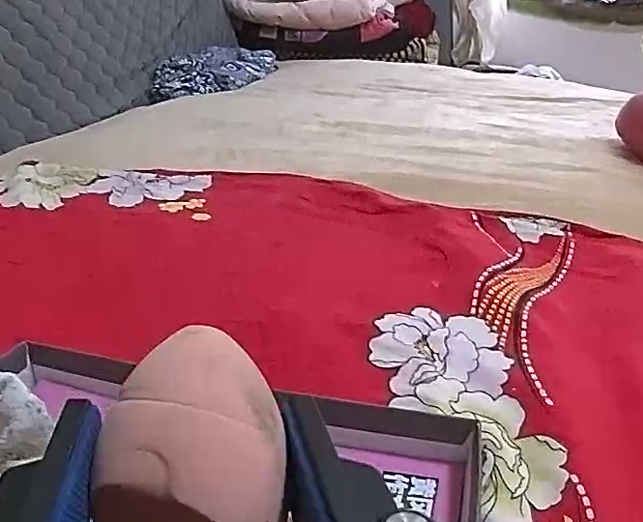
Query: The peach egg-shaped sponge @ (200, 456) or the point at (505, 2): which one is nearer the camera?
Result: The peach egg-shaped sponge @ (200, 456) is the nearer one.
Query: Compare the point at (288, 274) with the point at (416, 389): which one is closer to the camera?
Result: The point at (416, 389) is nearer the lens.
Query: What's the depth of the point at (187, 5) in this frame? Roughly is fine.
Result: It's about 1486 millimeters away.
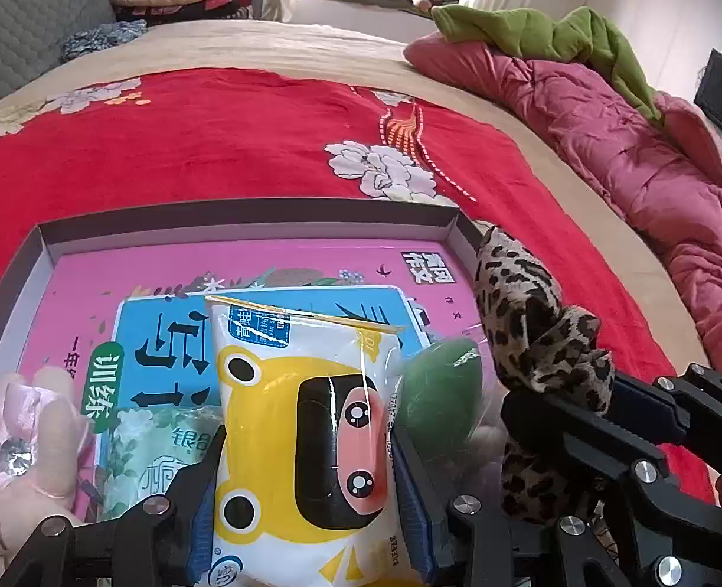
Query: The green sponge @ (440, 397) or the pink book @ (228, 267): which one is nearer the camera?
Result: The green sponge is the nearer one.
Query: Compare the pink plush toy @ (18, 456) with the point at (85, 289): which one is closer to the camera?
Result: The pink plush toy @ (18, 456) is nearer the lens.
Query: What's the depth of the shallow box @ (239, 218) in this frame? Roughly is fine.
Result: It's about 221 millimeters away.
